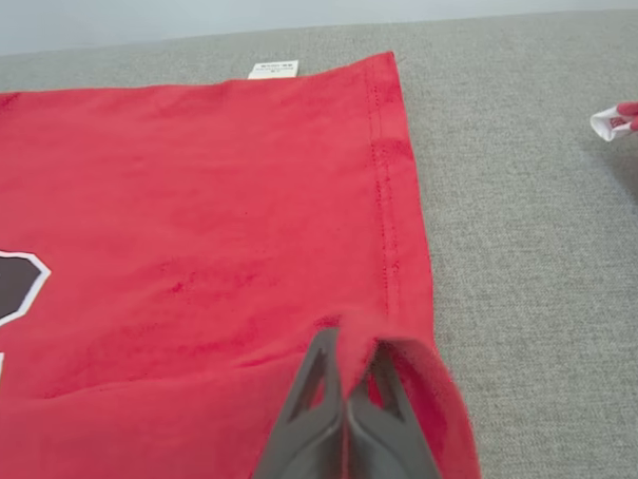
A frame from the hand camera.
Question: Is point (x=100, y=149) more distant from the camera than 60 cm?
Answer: no

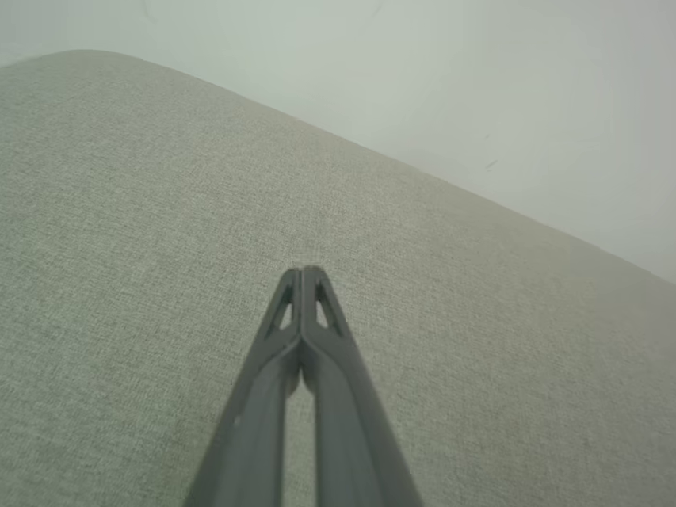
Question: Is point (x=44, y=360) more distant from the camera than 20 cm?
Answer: no

